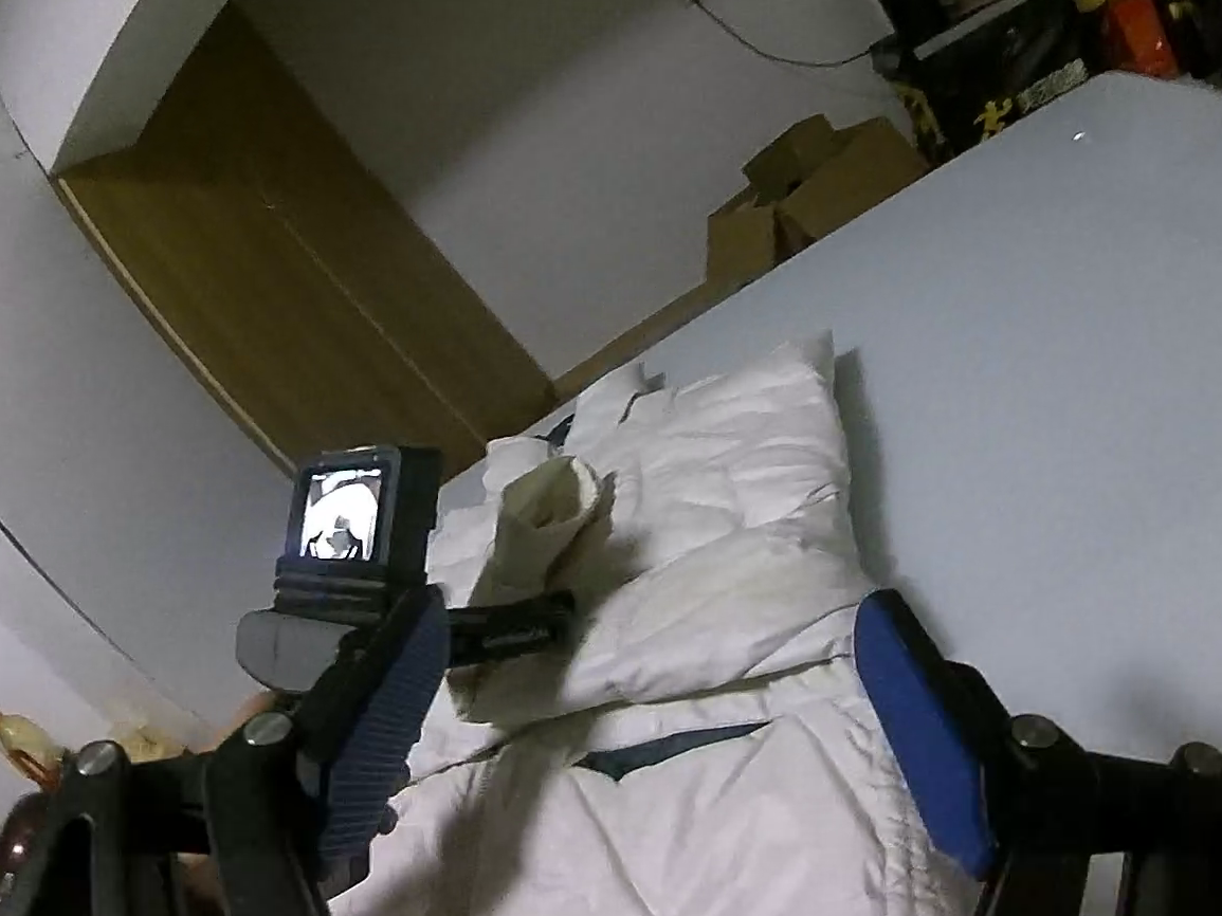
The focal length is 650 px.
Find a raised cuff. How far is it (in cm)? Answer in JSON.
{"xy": [542, 519], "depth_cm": 38.0}
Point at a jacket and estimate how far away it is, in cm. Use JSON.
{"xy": [709, 839], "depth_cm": 21.8}
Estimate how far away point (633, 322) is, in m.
2.026
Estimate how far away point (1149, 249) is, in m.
0.341
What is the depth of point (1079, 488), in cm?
27.8
